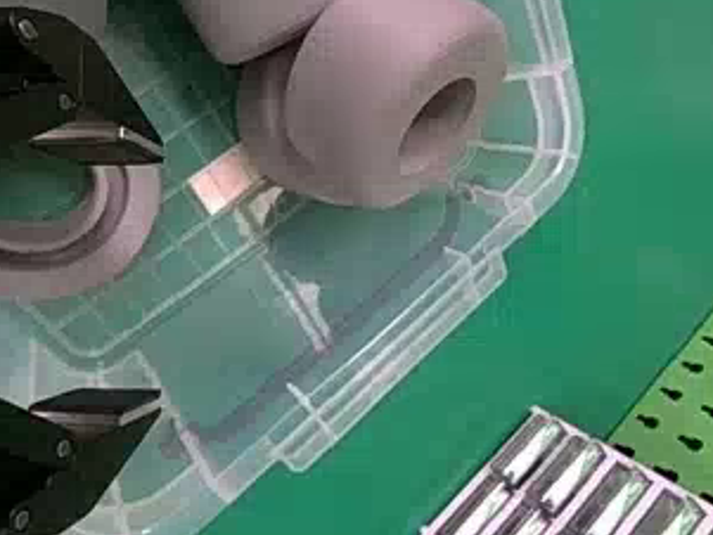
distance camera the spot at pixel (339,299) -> 25 cm.
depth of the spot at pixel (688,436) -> 56 cm.
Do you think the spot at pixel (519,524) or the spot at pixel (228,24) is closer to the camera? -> The spot at pixel (228,24).
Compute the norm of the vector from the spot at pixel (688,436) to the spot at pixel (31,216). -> 66 cm.
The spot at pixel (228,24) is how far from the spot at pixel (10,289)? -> 14 cm.
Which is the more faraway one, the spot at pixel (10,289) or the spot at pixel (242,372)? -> The spot at pixel (242,372).
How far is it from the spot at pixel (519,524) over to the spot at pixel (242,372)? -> 31 cm.
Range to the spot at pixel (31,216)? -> 25 cm.
